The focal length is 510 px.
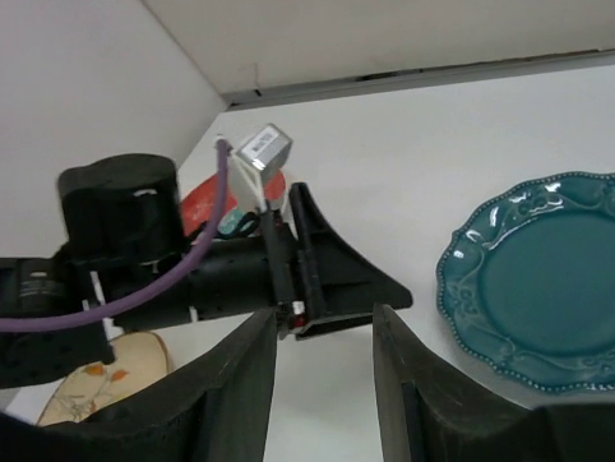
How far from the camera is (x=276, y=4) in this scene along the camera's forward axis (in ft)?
2.382

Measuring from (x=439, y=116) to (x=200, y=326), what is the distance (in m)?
0.378

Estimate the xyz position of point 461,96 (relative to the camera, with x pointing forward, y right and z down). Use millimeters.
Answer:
(614, 189, -165)

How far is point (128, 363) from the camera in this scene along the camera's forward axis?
23.64 inches

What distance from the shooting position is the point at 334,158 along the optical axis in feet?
2.166

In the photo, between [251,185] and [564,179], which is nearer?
[251,185]

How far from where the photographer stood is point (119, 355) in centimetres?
61.8

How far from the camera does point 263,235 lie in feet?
1.170

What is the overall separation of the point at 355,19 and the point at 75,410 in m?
0.602

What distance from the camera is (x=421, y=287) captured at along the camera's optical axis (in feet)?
1.520

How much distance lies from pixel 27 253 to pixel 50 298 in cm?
49.3

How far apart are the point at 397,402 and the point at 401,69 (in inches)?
27.23

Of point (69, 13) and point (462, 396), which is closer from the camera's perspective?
point (462, 396)

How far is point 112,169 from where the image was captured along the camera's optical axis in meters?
0.314

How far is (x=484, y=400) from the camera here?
0.261ft

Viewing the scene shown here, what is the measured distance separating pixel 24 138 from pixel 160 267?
20.62 inches

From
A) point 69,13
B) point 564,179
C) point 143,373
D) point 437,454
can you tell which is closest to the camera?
point 437,454

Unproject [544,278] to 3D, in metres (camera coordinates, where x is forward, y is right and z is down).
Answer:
(0.398, 0.194, 0.039)

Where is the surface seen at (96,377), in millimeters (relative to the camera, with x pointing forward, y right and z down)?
(614, -254, 176)

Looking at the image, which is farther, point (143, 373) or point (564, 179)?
point (143, 373)

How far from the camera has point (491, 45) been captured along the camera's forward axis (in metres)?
0.618

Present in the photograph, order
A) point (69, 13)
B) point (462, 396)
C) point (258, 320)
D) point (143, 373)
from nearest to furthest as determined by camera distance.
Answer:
point (462, 396)
point (258, 320)
point (143, 373)
point (69, 13)

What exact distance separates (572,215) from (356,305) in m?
0.215
